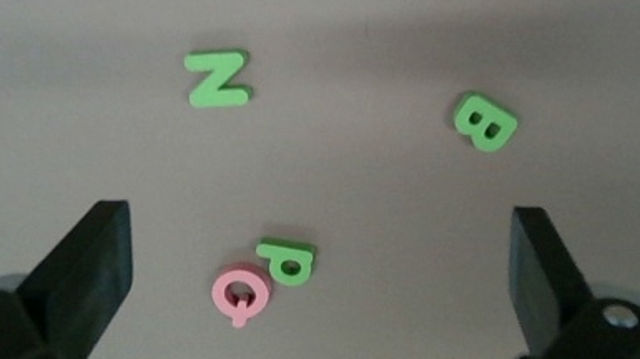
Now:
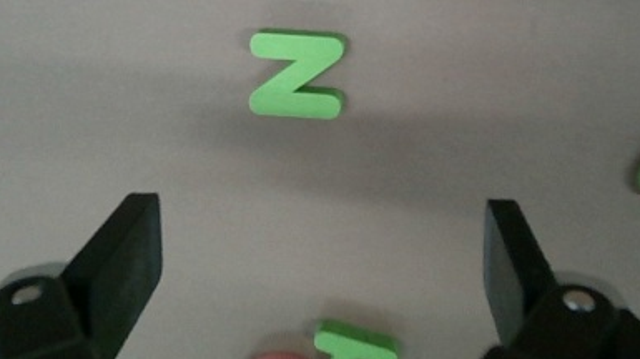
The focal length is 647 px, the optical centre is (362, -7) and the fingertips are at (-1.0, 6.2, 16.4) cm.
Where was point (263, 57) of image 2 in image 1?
[193, 70]
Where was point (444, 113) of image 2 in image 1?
[318, 92]
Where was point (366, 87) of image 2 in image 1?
[264, 81]
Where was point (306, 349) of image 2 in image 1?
[252, 258]
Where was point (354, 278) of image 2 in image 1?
[279, 207]
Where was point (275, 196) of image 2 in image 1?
[215, 159]
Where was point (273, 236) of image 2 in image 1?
[219, 186]
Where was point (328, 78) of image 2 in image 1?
[237, 79]
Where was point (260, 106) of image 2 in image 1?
[196, 102]
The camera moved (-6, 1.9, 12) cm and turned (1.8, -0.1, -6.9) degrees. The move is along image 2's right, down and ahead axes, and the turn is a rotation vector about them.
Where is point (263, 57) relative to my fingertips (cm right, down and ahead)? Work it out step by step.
Same point in image 1: (193, 70)
Lens distortion: small
With the camera's turn undone = (193, 70) rotated by (-1.8, 0.1, 6.9) degrees = (184, 70)
Disparity in x = 184 − 263 = -79 px
Pixels from centre = 184 − 362 = -178 px
Depth = (focal length × move right − pixels from centre × move ahead) ÷ disparity = (647 × (-6) − (-178) × 12) ÷ (-79) = (-3882 − (-2136)) ÷ (-79) = -1746 ÷ (-79) = 22.1 cm
Right of the camera = (x − centre x) × depth ÷ focal length = (263 − 362) × 22.1 ÷ 647 = -3.4 cm
Down from the camera = (y − centre y) × depth ÷ focal length = (57 − (-7)) × 22.1 ÷ 647 = 2.2 cm
From the fingertips = (right, down, depth) − fingertips = (-3.4, 2.2, 22.1) − (-1.0, 6.2, 16.4) = (-2.4, -4.0, 5.7) cm
Would closing now pinch that exact spot? no
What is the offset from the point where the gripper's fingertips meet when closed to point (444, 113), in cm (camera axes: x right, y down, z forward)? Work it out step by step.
Same point in image 1: (318, 92)
Lens distortion: small
With the camera's turn undone = (318, 92) rotated by (-1.8, 0.1, 6.9) degrees = (306, 107)
Disparity in x = 306 − 444 = -138 px
Pixels from centre = 306 − 362 = -56 px
Depth = (focal length × move right − pixels from centre × move ahead) ÷ disparity = (647 × (-6) − (-56) × 12) ÷ (-138) = (-3882 − (-672)) ÷ (-138) = -3210 ÷ (-138) = 23.3 cm
Right of the camera = (x − centre x) × depth ÷ focal length = (444 − 362) × 23.3 ÷ 647 = 3.0 cm
Down from the camera = (y − centre y) × depth ÷ focal length = (113 − (-7)) × 23.3 ÷ 647 = 4.3 cm
From the fingertips = (right, down, depth) − fingertips = (3.0, 4.3, 23.3) − (-1.0, 6.2, 16.4) = (4.0, -1.9, 6.9) cm
Would closing now pinch that exact spot? no
